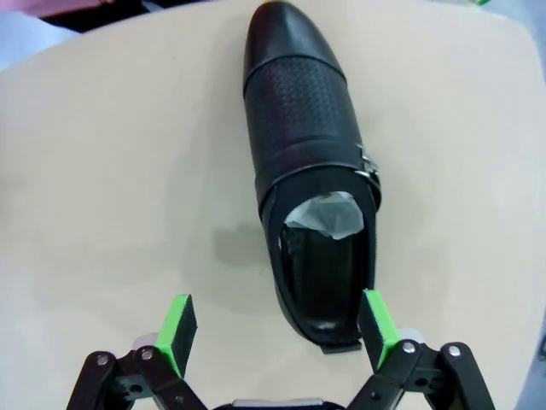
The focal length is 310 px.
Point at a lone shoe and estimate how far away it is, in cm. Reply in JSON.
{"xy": [315, 171], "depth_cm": 17.5}
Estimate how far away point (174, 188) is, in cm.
26.0
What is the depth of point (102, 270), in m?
0.27
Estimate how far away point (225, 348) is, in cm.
27.8
